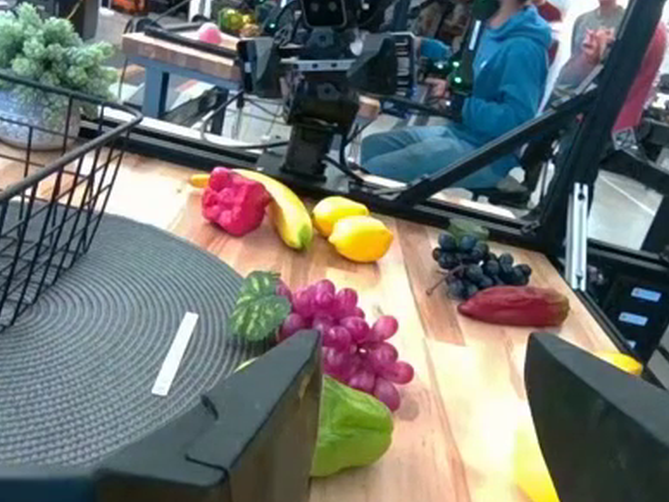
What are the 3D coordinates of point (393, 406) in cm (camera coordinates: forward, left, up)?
(38.5, -4.2, -10.8)

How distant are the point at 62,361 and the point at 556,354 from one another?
0.34 metres

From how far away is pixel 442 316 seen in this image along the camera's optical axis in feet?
1.75

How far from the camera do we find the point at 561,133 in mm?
742

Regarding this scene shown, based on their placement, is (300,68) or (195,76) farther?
(195,76)

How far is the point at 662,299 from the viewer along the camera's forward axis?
0.82m

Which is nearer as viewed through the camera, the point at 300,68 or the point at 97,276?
the point at 97,276

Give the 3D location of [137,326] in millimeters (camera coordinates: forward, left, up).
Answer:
(405, 138, -54)

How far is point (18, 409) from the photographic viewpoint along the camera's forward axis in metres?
0.31

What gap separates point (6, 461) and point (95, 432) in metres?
0.04

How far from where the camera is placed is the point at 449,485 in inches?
13.15

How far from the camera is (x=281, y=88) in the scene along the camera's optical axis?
2.107ft

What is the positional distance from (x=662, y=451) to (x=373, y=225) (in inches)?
21.39

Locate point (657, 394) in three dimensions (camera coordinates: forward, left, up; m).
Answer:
(0.074, -0.045, -0.020)

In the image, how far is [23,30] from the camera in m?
0.62

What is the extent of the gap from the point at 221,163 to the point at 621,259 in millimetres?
604

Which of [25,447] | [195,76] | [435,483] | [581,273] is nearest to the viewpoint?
[25,447]

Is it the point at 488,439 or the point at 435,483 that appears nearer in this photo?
the point at 435,483

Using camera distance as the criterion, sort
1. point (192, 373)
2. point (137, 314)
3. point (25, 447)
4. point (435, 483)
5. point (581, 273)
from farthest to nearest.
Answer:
point (581, 273) → point (137, 314) → point (192, 373) → point (435, 483) → point (25, 447)

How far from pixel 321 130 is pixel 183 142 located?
197 millimetres

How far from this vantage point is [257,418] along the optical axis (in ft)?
0.23

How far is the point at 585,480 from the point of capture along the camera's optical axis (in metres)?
0.08

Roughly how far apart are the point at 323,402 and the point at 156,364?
0.429ft
